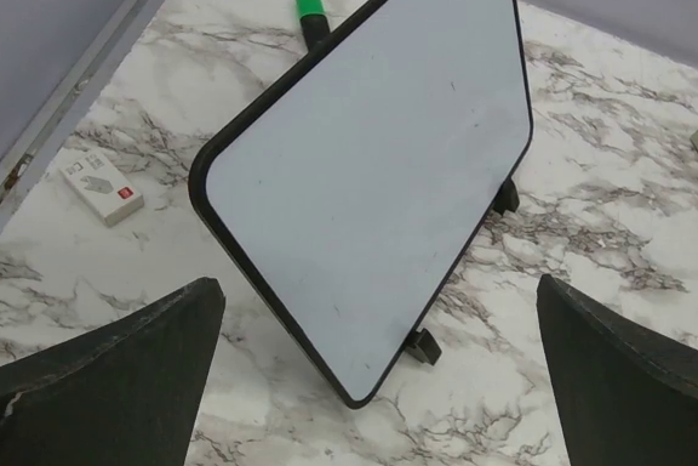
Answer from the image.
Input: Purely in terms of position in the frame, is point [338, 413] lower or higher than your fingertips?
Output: Lower
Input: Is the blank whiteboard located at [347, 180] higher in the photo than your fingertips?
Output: Yes
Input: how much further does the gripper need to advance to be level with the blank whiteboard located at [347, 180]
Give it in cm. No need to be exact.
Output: Around 12 cm
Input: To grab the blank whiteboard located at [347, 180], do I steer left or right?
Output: Left
